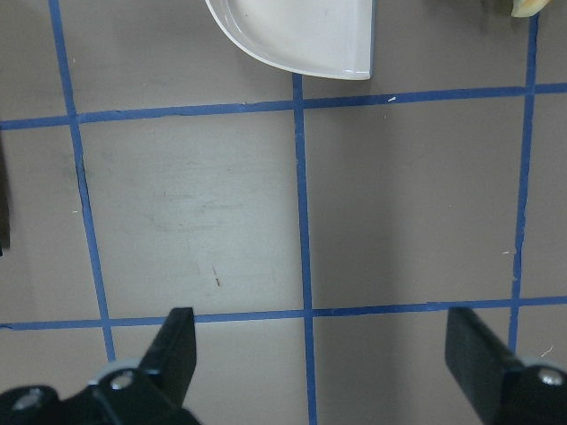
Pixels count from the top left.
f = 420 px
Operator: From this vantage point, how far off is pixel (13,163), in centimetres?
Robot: Looks like 45.8 cm.
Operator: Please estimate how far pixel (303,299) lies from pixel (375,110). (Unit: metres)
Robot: It comes to 0.226 m.
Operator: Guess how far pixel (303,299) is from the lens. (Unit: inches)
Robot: About 19.2 in.
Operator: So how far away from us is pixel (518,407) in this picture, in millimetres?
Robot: It's roughly 91 mm from the lens.
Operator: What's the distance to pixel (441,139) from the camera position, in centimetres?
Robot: 44.0 cm.
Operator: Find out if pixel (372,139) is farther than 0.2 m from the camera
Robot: yes
